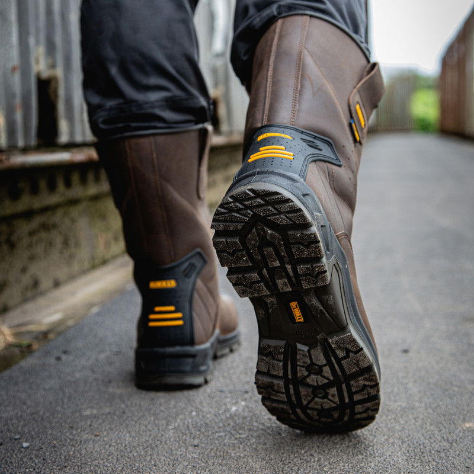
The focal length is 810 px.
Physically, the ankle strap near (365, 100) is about 3 inches in length.
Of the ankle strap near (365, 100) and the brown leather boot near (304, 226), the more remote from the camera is the ankle strap.
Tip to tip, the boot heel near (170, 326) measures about 5 inches.
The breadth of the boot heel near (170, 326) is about 3 inches.
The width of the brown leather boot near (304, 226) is 5 inches.
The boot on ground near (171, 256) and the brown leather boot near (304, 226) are 10 inches apart.
